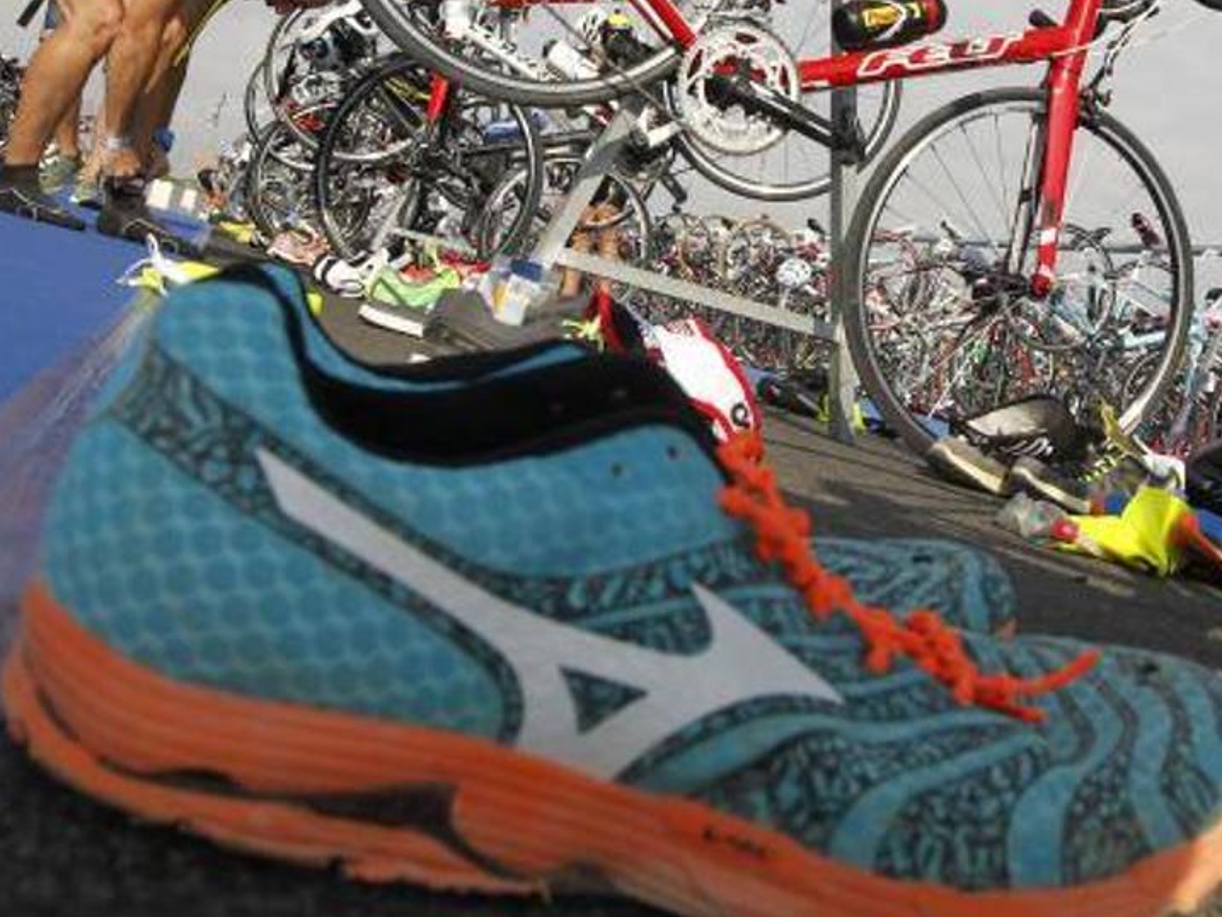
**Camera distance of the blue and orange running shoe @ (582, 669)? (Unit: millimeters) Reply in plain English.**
The camera sees the blue and orange running shoe @ (582, 669) at a depth of 314 mm.

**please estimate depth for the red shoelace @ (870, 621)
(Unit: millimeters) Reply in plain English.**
The depth of the red shoelace @ (870, 621) is 332 mm.

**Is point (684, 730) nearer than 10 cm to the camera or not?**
no

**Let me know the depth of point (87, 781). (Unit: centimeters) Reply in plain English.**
Measured from the camera, point (87, 781) is 30.4 cm away.

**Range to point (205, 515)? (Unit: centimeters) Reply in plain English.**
Looking through the camera, point (205, 515) is about 30.4 cm away.

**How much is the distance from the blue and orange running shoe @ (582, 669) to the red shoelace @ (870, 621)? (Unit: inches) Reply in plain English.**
The direct distance between the blue and orange running shoe @ (582, 669) and the red shoelace @ (870, 621) works out to 2.6 in.

